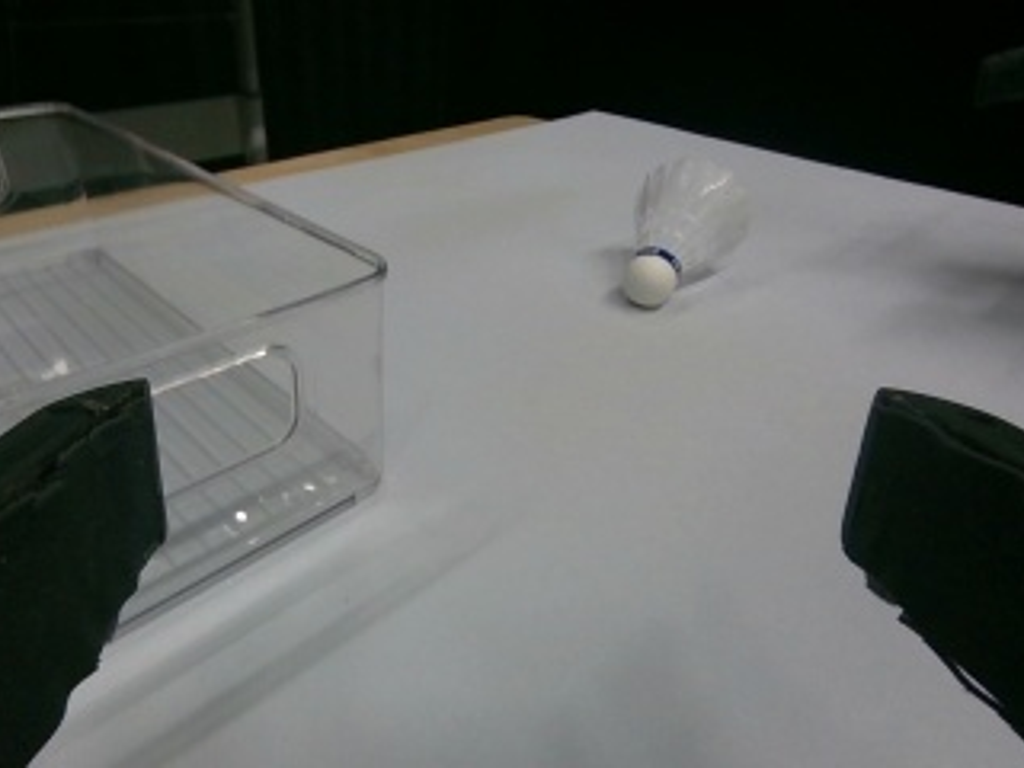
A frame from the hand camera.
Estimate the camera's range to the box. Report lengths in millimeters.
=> 363
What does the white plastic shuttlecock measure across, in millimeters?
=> 53
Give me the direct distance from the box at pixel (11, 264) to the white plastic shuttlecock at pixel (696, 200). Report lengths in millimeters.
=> 358
